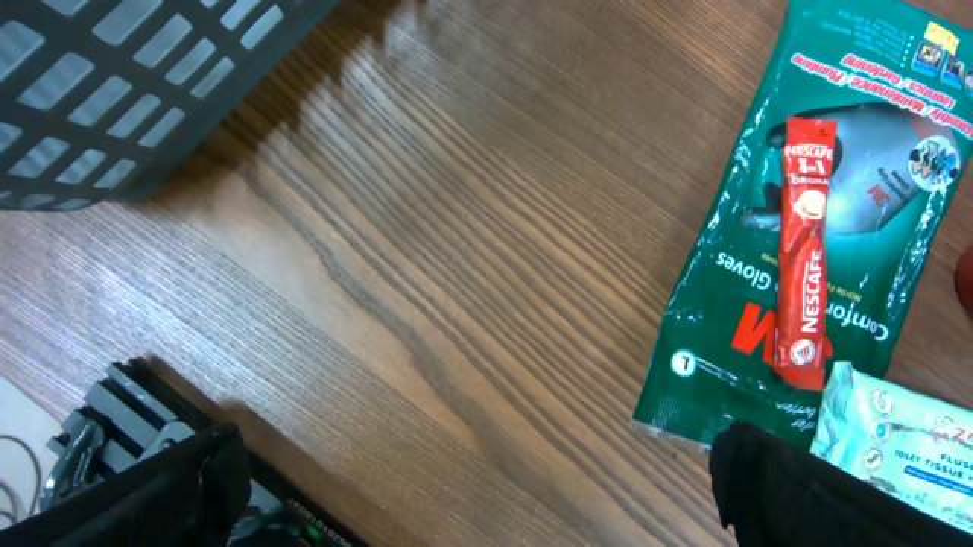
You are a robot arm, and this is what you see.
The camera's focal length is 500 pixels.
(1) With y measured downward from the top of the image, whose center has the lower y number, the pale tissue pack or the packet located at 867,70?
Solution: the packet
(2) For the shortest reach from an image edge to the pale tissue pack, should the arm enter from the right or left edge?
Solution: right
(3) What sign is the pale tissue pack's horizontal offset from centre if rightward counts as positive, positive or negative?
Solution: positive
(4) If you swept your eyes down from the top edge of the picture, which of the packet located at 867,70 or the pale tissue pack would you come to first?
Solution: the packet
(5) If the packet located at 867,70 were pushed directly toward the centre of the photo, which way would it move in the image, left or right?
Solution: left
